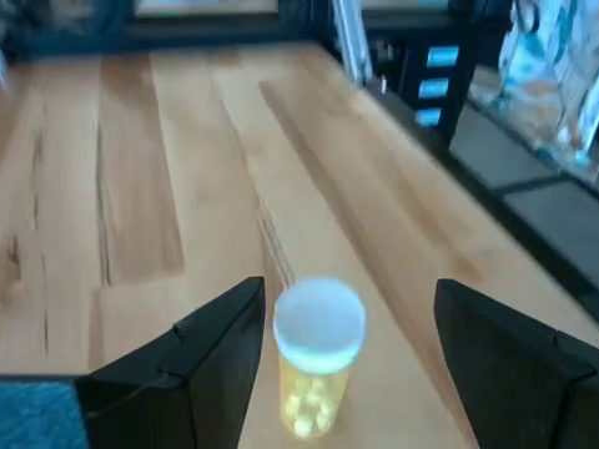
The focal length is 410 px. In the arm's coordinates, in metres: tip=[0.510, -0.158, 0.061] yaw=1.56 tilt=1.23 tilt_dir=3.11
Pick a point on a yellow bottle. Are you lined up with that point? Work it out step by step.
Yellow bottle: at (317, 356)
Going straight down, the gripper lands at: (354, 321)
Offset right in the image ≈ -0.010 m
Offset up in the image ≈ -0.010 m
Image right, in the arm's axes = (cos(yaw), sin(yaw)) = (cos(1.56), sin(1.56)) = (0.011, 1.000)
Image up, in the arm's axes = (-sin(yaw), cos(yaw)) = (-1.000, 0.011)
Move = offset right · image right + offset up · image up = -0.010 · (0.011, 1.000) + (-0.010) · (-1.000, 0.011) = (0.010, -0.010) m
Target = tip + move = (0.510, -0.158) + (0.010, -0.010) = (0.520, -0.168) m
Length of the move = √(0.010² + (-0.010)²) = 0.014 m
Lined up (within 0.02 m)? 0.014 < 0.02, so yes
